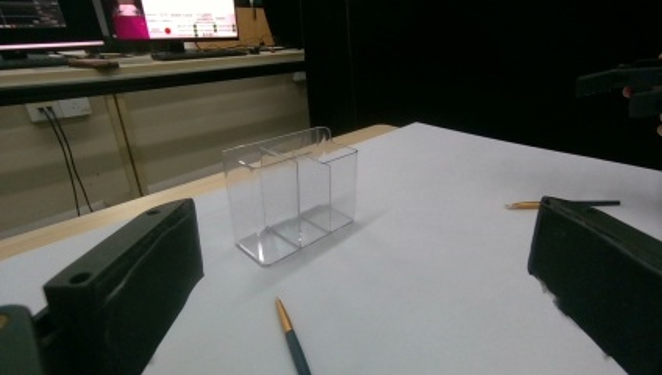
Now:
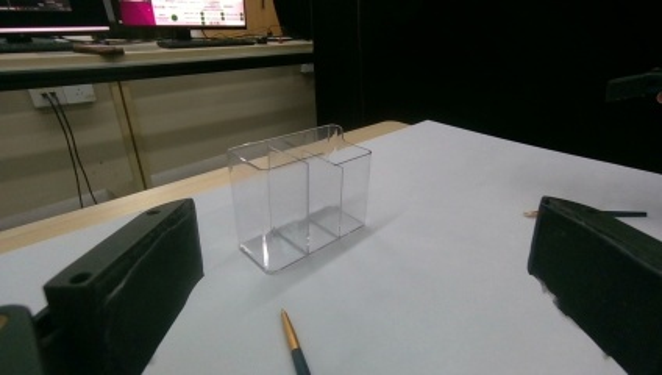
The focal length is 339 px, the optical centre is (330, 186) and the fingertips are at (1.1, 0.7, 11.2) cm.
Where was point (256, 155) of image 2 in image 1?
[250, 159]
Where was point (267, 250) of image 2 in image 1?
[262, 246]
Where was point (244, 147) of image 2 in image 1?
[238, 149]
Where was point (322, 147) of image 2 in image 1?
[311, 148]
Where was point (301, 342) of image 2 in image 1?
[295, 326]
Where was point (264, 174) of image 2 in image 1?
[257, 175]
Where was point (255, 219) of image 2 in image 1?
[250, 218]
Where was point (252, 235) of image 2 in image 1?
[247, 233]
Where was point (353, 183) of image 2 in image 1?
[341, 181]
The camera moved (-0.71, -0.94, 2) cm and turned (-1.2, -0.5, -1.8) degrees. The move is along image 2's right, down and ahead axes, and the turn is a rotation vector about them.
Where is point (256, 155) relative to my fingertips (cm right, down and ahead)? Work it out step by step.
Match in image 1: (250, 159)
Lens distortion: small
Corrected for the turn = (250, 159) rotated by (1.2, 0.5, 1.8) degrees = (254, 149)
Disparity in y = 149 - 155 = -6 px, too small to triangulate
Depth ~ 30.7 cm
Right of the camera = (x - centre x) * depth / focal length = (256 - 330) * 30.7 / 339 = -6.7 cm
Down from the camera = (y - centre y) * depth / focal length = (155 - 186) * 30.7 / 339 = -2.8 cm
From the fingertips = (right, down, depth) - fingertips = (-6.7, -2.8, 30.7) - (1.1, 0.7, 11.2) = (-7.8, -3.5, 19.5) cm
Between the fingers? no
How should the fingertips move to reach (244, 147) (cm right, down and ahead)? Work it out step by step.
Match in image 1: (238, 149)
Lens distortion: small
Corrected for the turn = (238, 149) rotated by (1.2, 0.5, 1.8) degrees = (242, 139)
Disparity in y = 139 - 147 = -8 px, too small to triangulate
Depth ~ 29.5 cm
Right of the camera = (x - centre x) * depth / focal length = (244 - 330) * 29.5 / 339 = -7.5 cm
Down from the camera = (y - centre y) * depth / focal length = (147 - 186) * 29.5 / 339 = -3.4 cm
From the fingertips = (right, down, depth) - fingertips = (-7.5, -3.4, 29.5) - (1.1, 0.7, 11.2) = (-8.6, -4.1, 18.3) cm
Between the fingers? no
